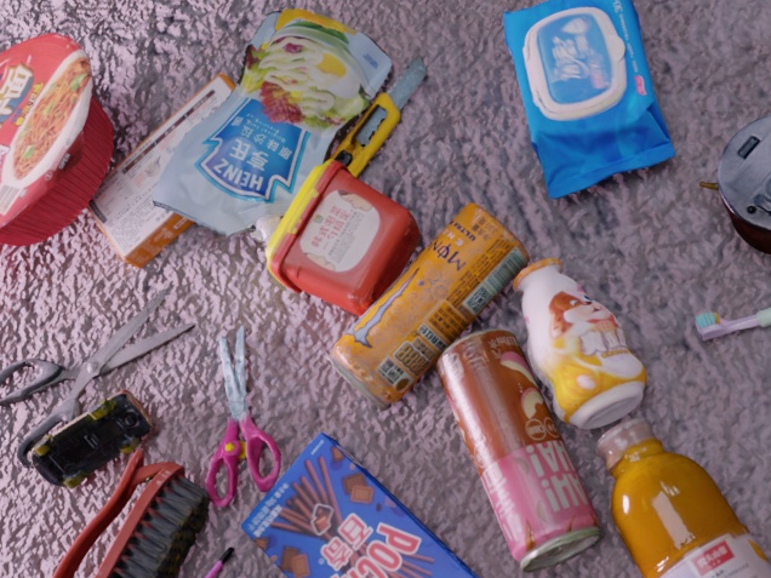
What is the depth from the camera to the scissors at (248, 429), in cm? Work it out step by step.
Opposite edges: (243, 326), (227, 506)
Actual size across the line of sight ≈ 12.8 cm
Apparent size = √((243 − 227)² + (506 − 326)²) = 181 px
Focal length ≈ 1110 px
Distance = focal length × actual size / apparent size = 1110 × 12.8 / 181 = 78.5 cm
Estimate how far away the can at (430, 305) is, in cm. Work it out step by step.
Opposite edges: (504, 225), (352, 385)
Actual size across the line of sight ≈ 14.9 cm
Apparent size = √((504 − 352)² + (385 − 225)²) = 221 px
Distance = focal length × actual size / apparent size = 1110 × 14.9 / 221 = 74.8 cm
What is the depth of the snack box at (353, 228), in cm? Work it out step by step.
Opposite edges: (366, 183), (295, 291)
Actual size across the line of sight ≈ 9.0 cm
Apparent size = √((366 − 295)² + (291 − 183)²) = 129 px
Distance = focal length × actual size / apparent size = 1110 × 9.0 / 129 = 77.4 cm
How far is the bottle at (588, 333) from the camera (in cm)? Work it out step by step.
Opposite edges: (534, 262), (616, 421)
Actual size across the line of sight ≈ 11.4 cm
Apparent size = √((616 − 534)² + (421 − 262)²) = 179 px
Distance = focal length × actual size / apparent size = 1110 × 11.4 / 179 = 70.7 cm
